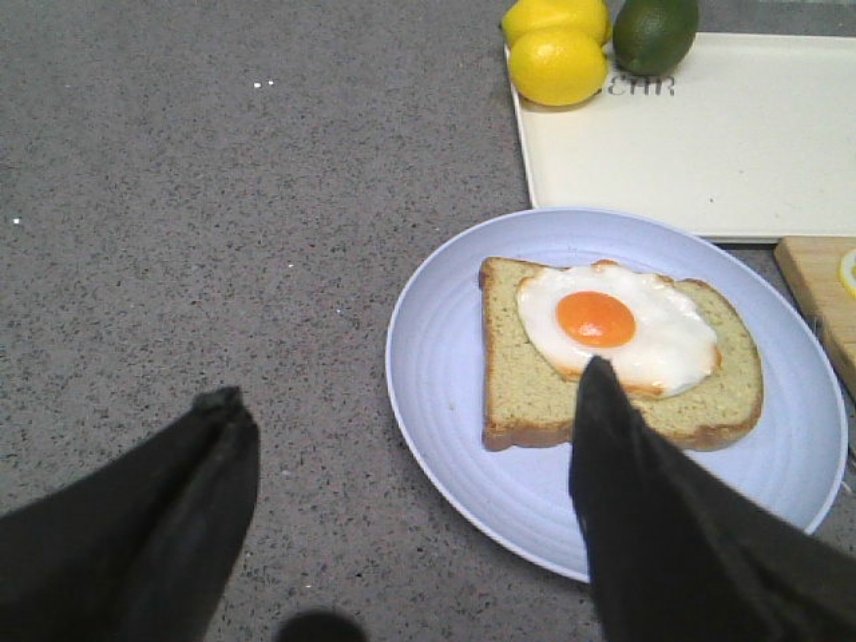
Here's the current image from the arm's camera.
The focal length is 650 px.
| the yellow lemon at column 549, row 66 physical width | 73 millimeters |
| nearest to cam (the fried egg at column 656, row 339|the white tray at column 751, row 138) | the fried egg |
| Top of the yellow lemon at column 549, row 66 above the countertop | 58 millimeters |
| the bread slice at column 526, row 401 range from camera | 319 millimeters |
